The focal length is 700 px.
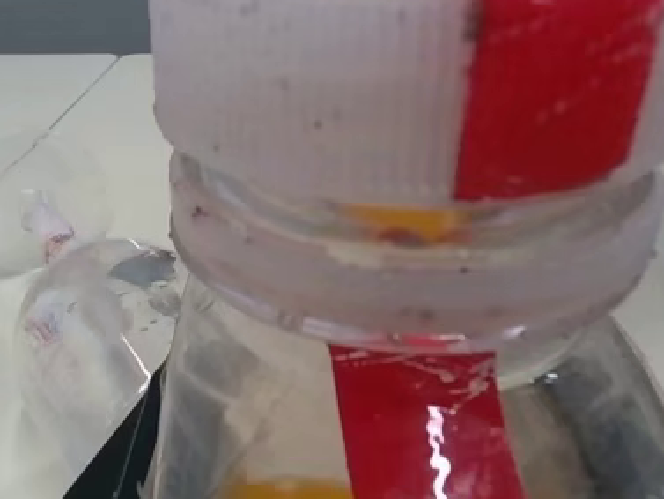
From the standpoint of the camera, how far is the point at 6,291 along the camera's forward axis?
12.02 inches

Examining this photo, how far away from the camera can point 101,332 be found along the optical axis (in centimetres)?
20.3

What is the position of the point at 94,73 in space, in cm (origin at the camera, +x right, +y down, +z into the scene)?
(-19.3, -14.3, 56.4)

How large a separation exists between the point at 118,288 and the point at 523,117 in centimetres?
17.4

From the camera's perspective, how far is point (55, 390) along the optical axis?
20.3cm

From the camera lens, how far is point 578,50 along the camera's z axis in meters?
0.060

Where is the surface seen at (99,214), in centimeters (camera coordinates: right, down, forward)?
(-12.0, -1.8, 35.6)

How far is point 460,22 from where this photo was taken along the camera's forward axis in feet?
0.191

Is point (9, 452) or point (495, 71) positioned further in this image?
point (9, 452)

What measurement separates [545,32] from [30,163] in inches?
15.78

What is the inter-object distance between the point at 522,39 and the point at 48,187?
0.366 m

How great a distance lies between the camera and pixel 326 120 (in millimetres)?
62

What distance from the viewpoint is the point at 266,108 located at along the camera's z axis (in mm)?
63

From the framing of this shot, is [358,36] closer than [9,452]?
Yes

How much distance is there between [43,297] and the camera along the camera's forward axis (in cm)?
21.7

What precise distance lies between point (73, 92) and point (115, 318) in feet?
1.214
